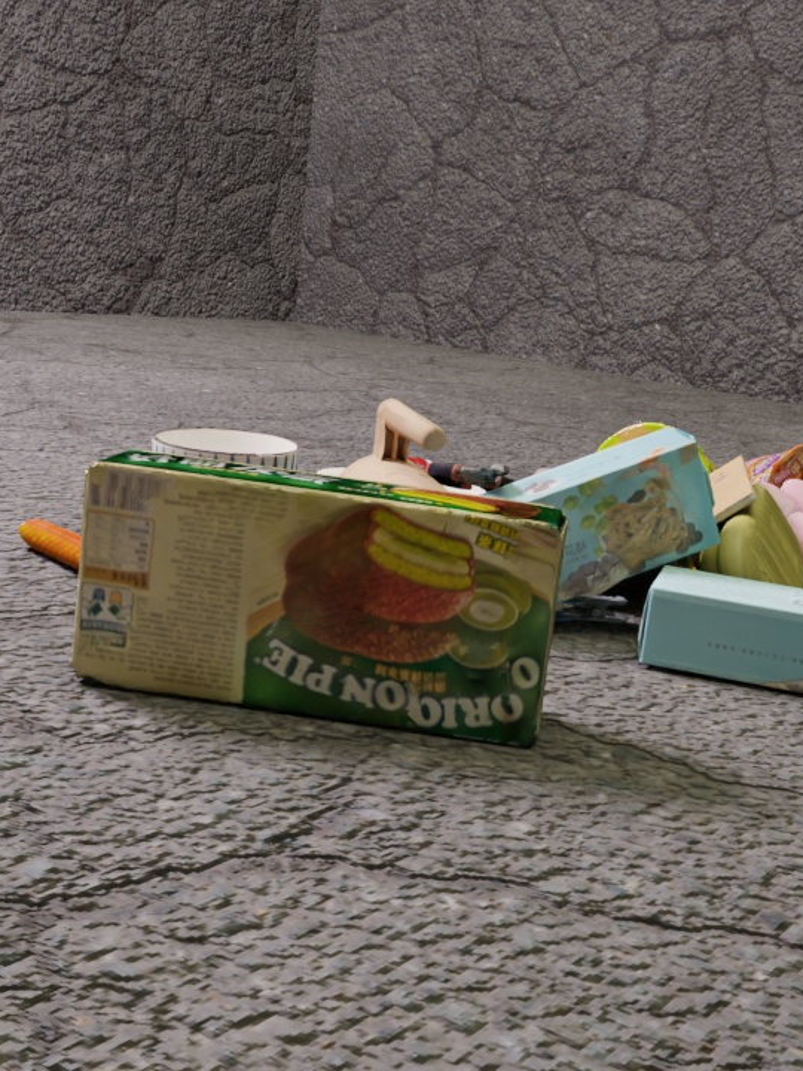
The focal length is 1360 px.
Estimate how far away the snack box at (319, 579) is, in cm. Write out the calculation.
Endpoints: (77, 570), (551, 633)
True size ~ 24.4 cm
Size in the image = sqrt((551 - 77)**2 + (633 - 570)**2) = 478 px
Distance = focal length * true size / size in the image = 1360 * 24.4 / 478 = 69.4 cm
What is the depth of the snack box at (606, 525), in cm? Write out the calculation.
Endpoints: (502, 498), (676, 428)
True size ~ 12.3 cm
Size in the image = sqrt((676 - 502)**2 + (498 - 428)**2) = 188 px
Distance = focal length * true size / size in the image = 1360 * 12.3 / 188 = 89.0 cm
